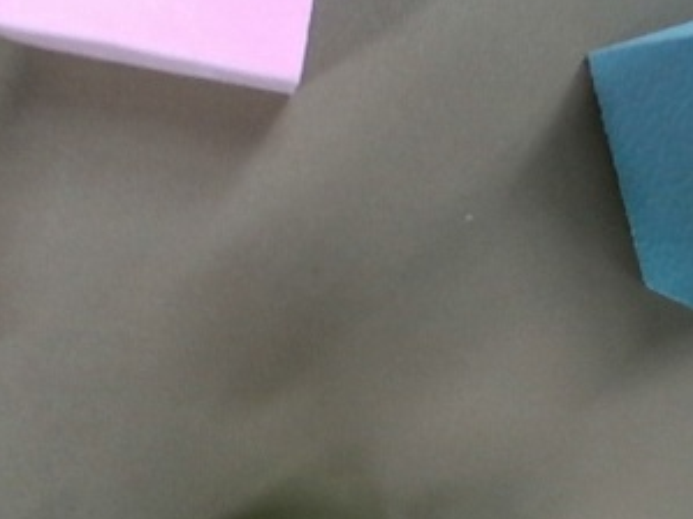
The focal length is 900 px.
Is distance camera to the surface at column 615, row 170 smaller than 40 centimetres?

Yes.

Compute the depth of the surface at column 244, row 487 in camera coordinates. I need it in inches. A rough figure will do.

Approximately 9 inches.

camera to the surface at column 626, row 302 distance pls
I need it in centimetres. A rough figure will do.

Approximately 22 centimetres.

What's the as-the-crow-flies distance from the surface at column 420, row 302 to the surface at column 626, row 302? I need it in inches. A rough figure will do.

Approximately 2 inches.

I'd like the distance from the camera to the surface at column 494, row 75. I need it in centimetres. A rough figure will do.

Approximately 21 centimetres.

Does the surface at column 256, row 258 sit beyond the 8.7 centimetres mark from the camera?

Yes.

